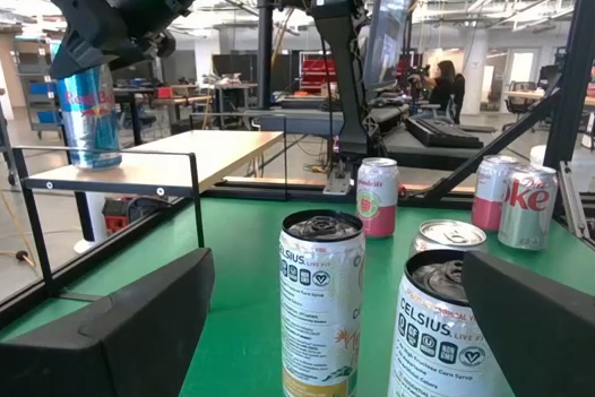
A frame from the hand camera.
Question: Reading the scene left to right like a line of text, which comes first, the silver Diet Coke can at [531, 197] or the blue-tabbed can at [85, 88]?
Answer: The blue-tabbed can.

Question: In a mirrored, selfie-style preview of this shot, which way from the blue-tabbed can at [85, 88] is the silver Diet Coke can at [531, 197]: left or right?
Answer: Left.

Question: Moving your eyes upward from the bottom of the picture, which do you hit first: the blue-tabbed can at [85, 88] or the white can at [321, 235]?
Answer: The white can.

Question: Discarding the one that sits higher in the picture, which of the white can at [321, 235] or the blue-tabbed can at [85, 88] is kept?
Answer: The white can.

